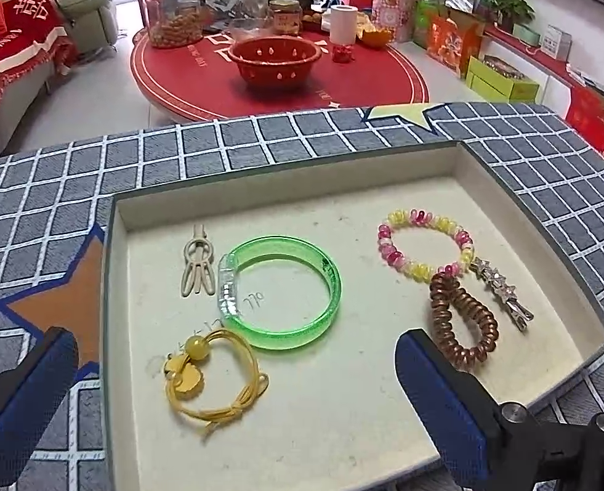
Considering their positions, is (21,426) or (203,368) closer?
(21,426)

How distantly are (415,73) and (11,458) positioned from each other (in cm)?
91.6

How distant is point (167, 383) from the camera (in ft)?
0.57

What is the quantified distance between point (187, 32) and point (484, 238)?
91.8 cm

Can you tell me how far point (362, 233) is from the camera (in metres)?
0.27

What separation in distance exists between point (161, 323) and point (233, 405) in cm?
6.9

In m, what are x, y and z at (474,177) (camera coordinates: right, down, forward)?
(0.148, -0.054, 0.296)

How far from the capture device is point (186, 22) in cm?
85.0

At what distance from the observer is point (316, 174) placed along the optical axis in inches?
10.86

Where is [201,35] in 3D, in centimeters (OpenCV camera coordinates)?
(-26.8, -59.9, 93.7)

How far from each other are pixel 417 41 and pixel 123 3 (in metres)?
3.17

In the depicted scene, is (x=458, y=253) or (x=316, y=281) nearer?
(x=316, y=281)

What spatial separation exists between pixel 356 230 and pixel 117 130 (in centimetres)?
139.1

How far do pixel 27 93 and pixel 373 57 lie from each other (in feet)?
4.68

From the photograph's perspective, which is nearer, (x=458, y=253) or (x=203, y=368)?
(x=203, y=368)

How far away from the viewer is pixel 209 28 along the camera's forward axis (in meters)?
0.96

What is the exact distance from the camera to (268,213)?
27.3 cm

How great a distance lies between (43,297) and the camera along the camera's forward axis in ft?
0.69

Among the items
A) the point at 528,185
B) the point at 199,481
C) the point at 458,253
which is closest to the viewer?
the point at 199,481

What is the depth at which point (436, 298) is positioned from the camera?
21.4 cm

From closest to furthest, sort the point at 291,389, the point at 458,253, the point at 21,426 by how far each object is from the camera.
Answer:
the point at 21,426
the point at 291,389
the point at 458,253

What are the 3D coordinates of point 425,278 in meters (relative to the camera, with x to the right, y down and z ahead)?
(0.080, 0.022, 0.237)

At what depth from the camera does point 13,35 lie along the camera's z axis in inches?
44.17
